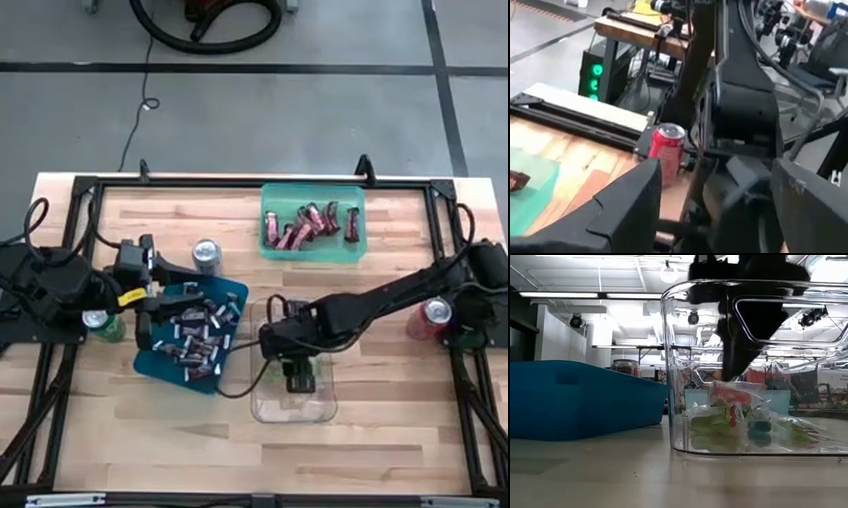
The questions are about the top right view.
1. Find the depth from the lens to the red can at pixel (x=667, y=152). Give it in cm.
The depth is 62.1 centimetres.
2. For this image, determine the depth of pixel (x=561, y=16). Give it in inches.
Looks like 181.0 inches.
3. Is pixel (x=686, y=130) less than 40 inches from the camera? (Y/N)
Y
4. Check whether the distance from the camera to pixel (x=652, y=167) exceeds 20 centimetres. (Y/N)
N
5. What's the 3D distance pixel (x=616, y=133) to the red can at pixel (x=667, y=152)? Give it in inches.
Around 8.4 inches, point to point.
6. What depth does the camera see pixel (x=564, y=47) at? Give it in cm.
That's 363.1 centimetres.
